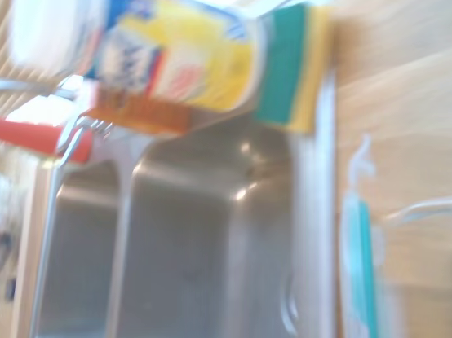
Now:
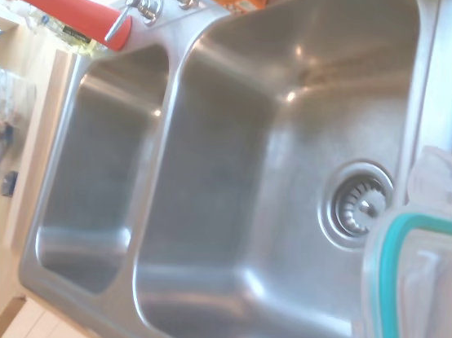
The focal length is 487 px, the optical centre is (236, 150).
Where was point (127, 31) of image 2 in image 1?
[88, 146]
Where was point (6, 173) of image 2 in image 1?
[9, 278]
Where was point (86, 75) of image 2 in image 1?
[62, 184]
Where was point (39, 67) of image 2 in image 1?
[26, 172]
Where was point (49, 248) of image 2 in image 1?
out of view
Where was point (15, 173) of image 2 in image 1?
[15, 278]
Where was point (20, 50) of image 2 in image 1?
[12, 155]
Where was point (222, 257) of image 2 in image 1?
out of view
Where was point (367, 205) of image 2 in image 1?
hidden
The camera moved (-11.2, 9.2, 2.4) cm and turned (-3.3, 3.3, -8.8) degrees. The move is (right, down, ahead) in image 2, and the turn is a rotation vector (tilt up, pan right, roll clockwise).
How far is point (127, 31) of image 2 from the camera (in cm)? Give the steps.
In image 1: (88, 146)
Lens distortion: small
Without the rotation = (88, 146) rotated by (3.3, -3.3, 8.8) degrees = (61, 92)
Parallax in x = 61 − 127 = -66 px
Pixels from centre = 61 − 236 = -175 px
Depth = (focal length × move right − pixels from centre × move ahead) / parallax = (487 × (-11.2) − (-175) × 2.4) / (-66) = (-5454.4 − (-420)) / (-66) = -5034.4 / (-66) = 76.3 cm
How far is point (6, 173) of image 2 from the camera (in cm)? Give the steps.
In image 1: (9, 278)
Lens distortion: small
Without the rotation = (9, 278) rotated by (3.3, -3.3, 8.8) degrees = (-38, 213)
Parallax in x = -38 − 6 = -44 px
Pixels from centre = -38 − 236 = -274 px
Depth = (focal length × move right − pixels from centre × move ahead) / parallax = (487 × (-11.2) − (-274) × 2.4) / (-44) = (-5454.4 − (-657.6)) / (-44) = -4796.8 / (-44) = 109.0 cm
